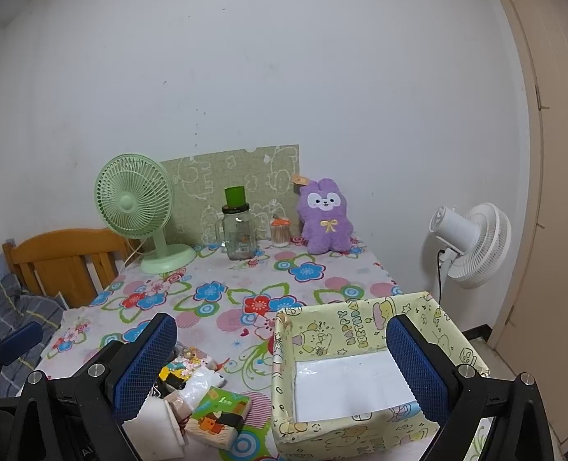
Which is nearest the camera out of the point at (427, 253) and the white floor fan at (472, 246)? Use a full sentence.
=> In the comparison between the point at (427, 253) and the white floor fan at (472, 246), the closer to the camera is the white floor fan at (472, 246).
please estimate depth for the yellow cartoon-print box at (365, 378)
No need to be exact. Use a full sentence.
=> The z-distance from the camera to the yellow cartoon-print box at (365, 378) is 0.27 meters.
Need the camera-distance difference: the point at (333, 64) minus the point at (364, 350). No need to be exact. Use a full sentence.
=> Relative to the point at (364, 350), the point at (333, 64) is further back by 0.34 meters.
